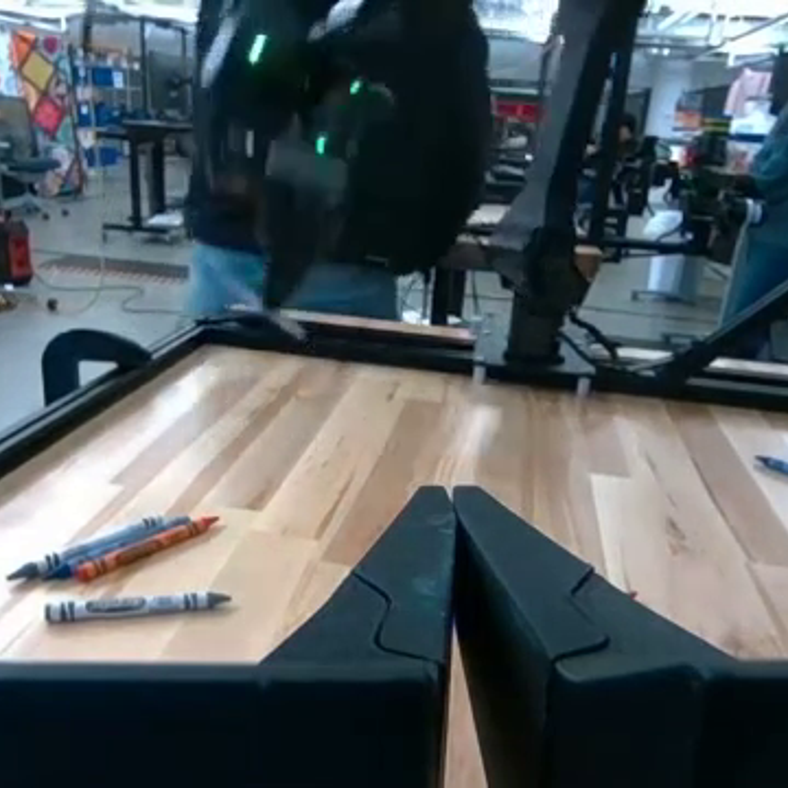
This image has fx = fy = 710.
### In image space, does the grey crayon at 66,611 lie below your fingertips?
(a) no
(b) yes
(b)

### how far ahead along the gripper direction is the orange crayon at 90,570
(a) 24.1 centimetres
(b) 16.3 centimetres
(a)

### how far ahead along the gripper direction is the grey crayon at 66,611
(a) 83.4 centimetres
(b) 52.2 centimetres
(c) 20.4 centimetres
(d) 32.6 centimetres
(c)

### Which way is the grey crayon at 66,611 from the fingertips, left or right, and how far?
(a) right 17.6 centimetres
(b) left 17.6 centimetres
(b)

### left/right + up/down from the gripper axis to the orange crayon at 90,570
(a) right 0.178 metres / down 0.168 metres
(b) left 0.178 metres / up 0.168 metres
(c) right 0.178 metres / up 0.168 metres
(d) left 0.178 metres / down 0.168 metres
(d)

